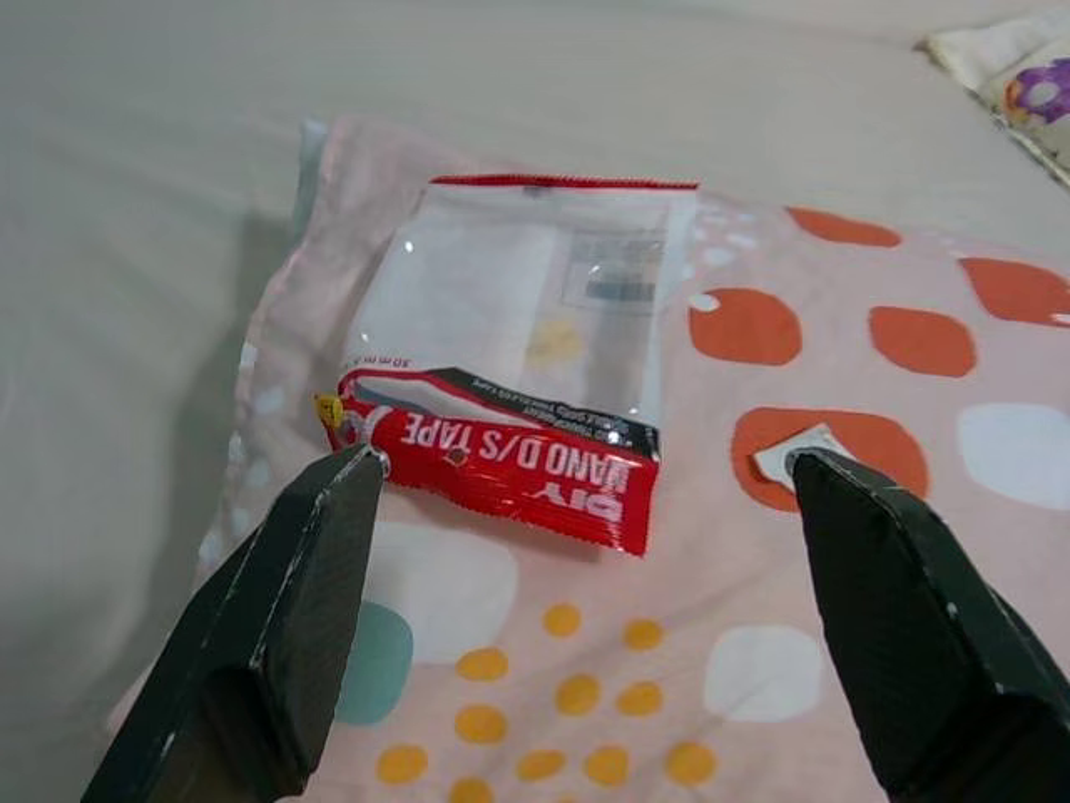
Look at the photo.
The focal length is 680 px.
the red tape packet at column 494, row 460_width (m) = 0.04
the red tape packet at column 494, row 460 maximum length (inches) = 5
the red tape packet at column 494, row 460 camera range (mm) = 228
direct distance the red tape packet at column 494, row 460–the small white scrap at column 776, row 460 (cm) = 11
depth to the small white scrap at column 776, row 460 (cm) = 26
